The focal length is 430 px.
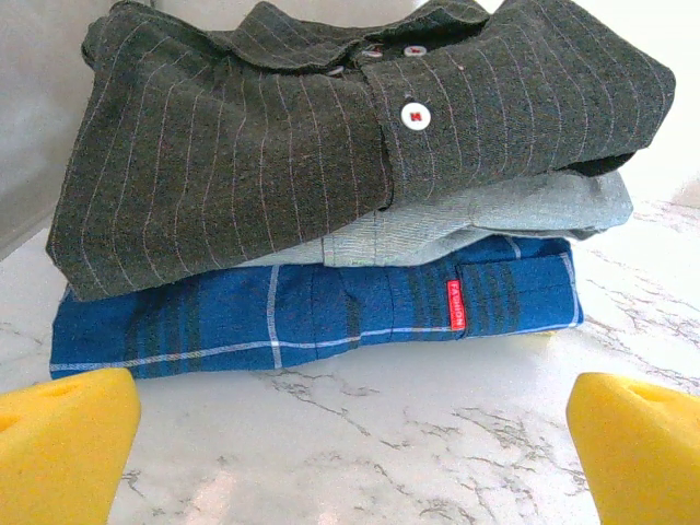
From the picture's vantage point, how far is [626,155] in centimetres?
19.3

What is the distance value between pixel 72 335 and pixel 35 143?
24.2cm

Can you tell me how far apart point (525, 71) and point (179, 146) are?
148 millimetres

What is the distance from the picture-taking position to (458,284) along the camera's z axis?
0.742 feet

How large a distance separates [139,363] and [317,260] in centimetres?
9.5

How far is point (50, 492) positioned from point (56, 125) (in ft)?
1.281

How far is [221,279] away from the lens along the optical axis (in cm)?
21.0

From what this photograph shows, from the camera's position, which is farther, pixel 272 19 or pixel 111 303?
pixel 272 19

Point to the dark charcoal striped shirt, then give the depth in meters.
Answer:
(328, 142), 0.166 meters

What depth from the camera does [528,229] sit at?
21.6cm

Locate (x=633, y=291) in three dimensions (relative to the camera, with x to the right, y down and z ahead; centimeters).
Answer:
(22.3, 2.4, 33.2)

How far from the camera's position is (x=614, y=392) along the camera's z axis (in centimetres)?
8.0

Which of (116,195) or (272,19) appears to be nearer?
(116,195)

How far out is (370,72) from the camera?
176 mm

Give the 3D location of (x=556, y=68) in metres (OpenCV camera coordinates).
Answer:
(0.088, -0.081, 0.179)

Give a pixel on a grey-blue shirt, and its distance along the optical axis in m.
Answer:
(492,214), 0.202 m

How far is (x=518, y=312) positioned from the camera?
231 mm

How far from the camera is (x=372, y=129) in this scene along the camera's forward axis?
16.4 cm

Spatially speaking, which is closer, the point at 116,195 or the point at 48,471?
the point at 48,471
